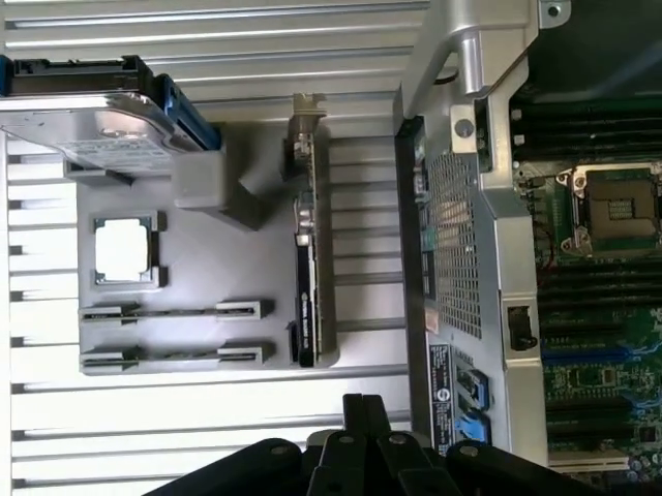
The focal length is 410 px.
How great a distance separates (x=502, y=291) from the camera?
0.180m

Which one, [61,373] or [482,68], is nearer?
[482,68]

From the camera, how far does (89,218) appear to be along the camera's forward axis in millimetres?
337

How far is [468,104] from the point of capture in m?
0.200

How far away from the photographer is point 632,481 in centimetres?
31.7

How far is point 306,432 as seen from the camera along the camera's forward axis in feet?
1.135

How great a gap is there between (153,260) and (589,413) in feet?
1.240

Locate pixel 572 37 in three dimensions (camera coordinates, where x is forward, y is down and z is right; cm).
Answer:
(23.8, -12.8, 14.4)

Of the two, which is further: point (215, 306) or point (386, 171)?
point (386, 171)

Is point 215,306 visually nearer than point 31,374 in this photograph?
Yes

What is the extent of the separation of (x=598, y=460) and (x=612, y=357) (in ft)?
0.264

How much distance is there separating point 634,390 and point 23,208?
54.1 cm

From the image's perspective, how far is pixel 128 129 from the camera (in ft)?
0.772

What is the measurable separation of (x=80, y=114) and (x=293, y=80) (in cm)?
19.8

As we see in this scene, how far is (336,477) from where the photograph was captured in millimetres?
86

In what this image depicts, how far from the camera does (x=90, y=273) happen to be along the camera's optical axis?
0.337 meters

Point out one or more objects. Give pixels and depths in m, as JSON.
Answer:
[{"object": "grey holder tray", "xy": [223, 274], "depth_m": 0.344}, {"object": "CPU chip", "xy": [122, 249], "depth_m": 0.332}, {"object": "motherboard", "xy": [610, 341], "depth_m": 0.328}, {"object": "hard drive", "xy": [99, 118], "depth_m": 0.218}, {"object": "upright green card", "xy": [307, 259], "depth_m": 0.271}]

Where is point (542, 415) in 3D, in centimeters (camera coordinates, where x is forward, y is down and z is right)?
(17.7, 7.2, 9.3)
